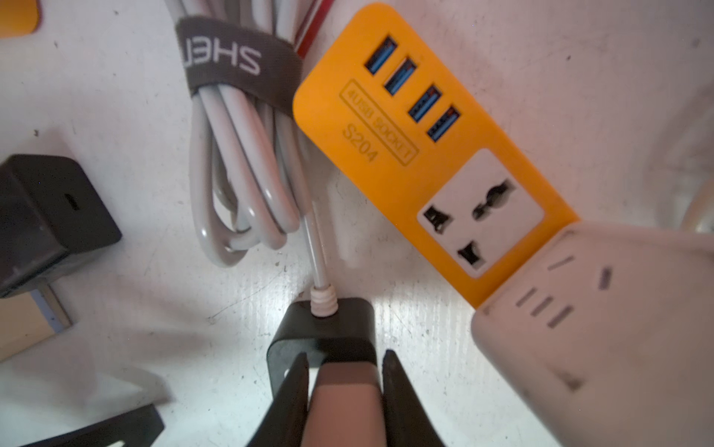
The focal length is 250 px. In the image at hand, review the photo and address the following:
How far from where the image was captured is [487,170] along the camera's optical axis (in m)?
0.09

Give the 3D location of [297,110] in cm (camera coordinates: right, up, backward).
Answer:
(-1.8, 3.8, -9.1)

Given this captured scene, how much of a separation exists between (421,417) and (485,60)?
5.14 inches

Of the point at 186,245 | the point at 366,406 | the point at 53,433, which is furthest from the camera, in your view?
the point at 53,433

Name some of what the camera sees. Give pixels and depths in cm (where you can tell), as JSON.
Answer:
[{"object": "white cube adapter", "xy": [580, 310]}, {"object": "bundled grey cable", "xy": [239, 174]}, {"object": "orange USB strip", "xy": [417, 154], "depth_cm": 9.2}, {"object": "pink plug", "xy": [344, 402], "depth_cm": 7.9}]

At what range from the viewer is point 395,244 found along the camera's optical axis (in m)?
0.13

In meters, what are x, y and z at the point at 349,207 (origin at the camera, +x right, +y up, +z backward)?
(0.001, 0.007, -0.127)

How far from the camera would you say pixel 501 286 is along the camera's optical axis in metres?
0.09

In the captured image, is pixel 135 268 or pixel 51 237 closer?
pixel 51 237

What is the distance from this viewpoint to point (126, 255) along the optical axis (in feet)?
0.45

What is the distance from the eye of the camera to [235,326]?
14.2 cm

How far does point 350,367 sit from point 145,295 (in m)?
0.12

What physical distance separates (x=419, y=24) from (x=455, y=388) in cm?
17.4

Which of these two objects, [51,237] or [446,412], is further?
[446,412]

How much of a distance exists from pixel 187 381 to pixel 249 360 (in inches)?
1.68

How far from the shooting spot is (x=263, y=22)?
0.09 meters

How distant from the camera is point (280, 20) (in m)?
0.10

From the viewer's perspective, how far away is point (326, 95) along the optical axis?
0.09m
